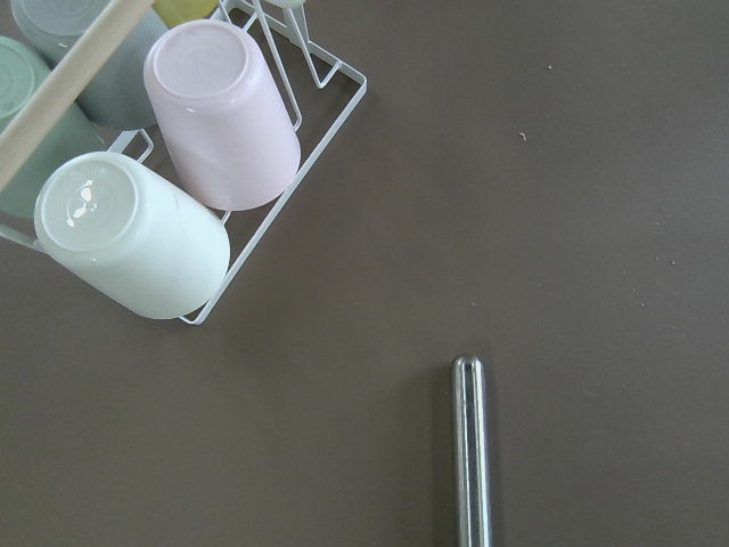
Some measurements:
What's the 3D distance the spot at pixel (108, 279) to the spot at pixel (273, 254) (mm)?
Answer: Approx. 162 millimeters.
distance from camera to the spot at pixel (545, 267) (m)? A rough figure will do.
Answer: Approx. 0.40 meters.
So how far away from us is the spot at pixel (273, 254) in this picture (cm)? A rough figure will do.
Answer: Approx. 40 centimeters.
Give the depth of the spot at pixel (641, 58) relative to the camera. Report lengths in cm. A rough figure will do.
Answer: Approx. 43 centimeters.
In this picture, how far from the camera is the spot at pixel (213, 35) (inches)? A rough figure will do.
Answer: Approx. 10 inches.
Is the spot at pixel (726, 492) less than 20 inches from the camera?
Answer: Yes.
